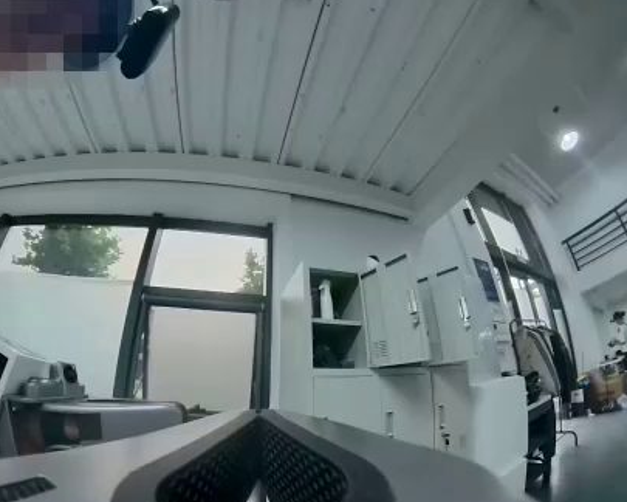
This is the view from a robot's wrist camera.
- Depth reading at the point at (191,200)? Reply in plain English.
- Depth: 1.61 metres.
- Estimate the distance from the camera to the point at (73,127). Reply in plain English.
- That's 1.09 metres.
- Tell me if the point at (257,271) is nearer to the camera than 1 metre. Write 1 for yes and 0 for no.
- 0
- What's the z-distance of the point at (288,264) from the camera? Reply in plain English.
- Approximately 1.54 metres.
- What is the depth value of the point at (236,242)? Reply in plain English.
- Estimated at 1.83 metres.
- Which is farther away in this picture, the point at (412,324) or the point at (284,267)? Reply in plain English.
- It's the point at (284,267).
